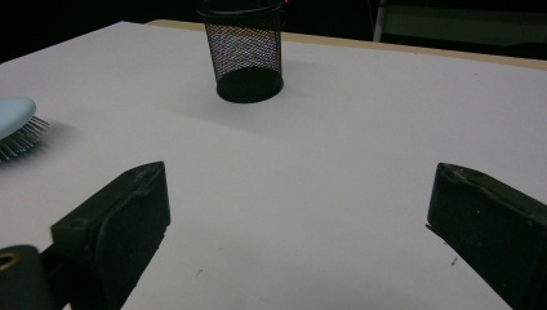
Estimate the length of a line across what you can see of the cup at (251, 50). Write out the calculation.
Actual size ≈ 7.5 cm
Edge pixels: (211, 51), (281, 50)
Apparent size = √((281 - 211)² + (51 - 50)²) = 70 px
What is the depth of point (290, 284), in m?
0.16
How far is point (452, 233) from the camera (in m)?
0.08
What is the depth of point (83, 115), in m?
0.32
